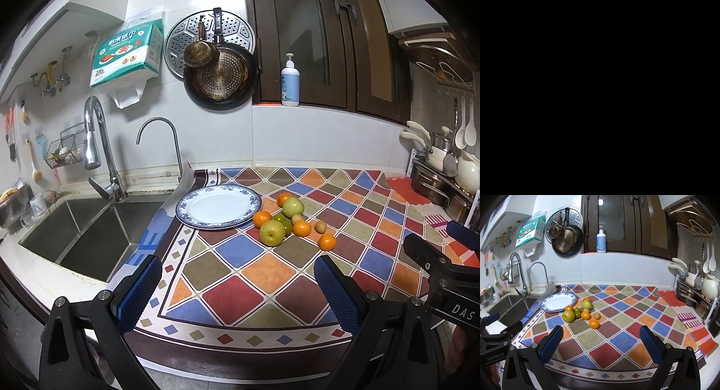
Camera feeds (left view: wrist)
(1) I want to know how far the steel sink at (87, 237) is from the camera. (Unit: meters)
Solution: ~0.413 m
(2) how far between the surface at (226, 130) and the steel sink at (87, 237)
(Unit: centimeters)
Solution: ~55.8 cm
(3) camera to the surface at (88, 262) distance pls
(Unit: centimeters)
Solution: ~37.0 cm
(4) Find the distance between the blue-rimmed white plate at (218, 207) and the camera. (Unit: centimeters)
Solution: ~47.5 cm
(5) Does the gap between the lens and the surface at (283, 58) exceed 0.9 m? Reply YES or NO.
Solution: NO
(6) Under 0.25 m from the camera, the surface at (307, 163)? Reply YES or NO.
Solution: NO
